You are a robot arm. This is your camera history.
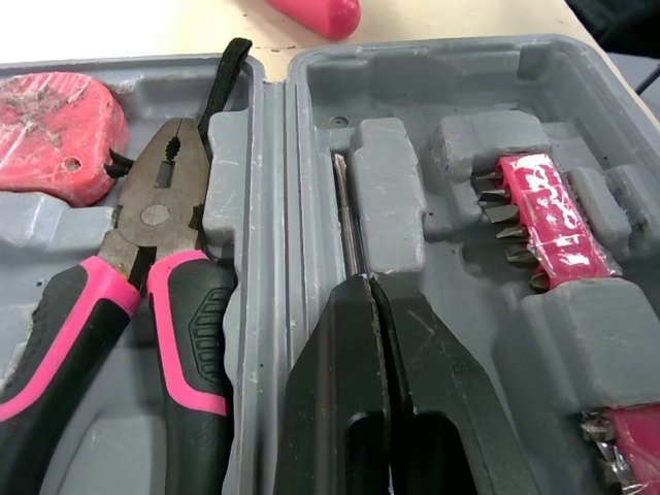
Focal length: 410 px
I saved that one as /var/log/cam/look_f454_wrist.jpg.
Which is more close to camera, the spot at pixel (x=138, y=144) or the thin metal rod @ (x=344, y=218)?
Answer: the thin metal rod @ (x=344, y=218)
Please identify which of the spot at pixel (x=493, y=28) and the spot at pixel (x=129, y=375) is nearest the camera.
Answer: the spot at pixel (x=129, y=375)
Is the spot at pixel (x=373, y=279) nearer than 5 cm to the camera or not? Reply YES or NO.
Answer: NO
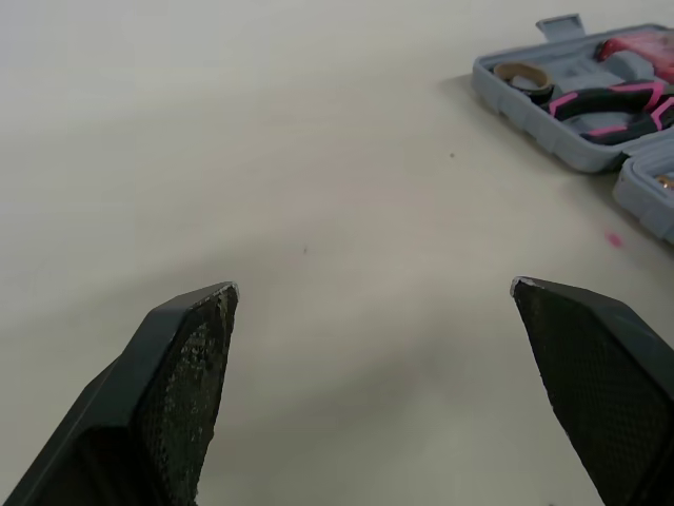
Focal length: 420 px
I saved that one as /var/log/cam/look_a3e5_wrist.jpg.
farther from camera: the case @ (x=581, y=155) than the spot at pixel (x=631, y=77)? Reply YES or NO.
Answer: NO
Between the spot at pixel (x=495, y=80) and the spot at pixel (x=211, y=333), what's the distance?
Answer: 26 cm
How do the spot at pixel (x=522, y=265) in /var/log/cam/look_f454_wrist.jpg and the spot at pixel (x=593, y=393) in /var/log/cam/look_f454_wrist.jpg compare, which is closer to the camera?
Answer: the spot at pixel (x=593, y=393) in /var/log/cam/look_f454_wrist.jpg
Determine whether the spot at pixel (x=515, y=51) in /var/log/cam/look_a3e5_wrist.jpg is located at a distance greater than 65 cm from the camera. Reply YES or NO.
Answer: NO
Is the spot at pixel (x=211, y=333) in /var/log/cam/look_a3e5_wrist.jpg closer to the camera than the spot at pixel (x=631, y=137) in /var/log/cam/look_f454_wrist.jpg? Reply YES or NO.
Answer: YES
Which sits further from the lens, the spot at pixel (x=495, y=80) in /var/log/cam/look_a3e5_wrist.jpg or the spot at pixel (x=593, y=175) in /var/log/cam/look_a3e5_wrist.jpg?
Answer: the spot at pixel (x=495, y=80) in /var/log/cam/look_a3e5_wrist.jpg
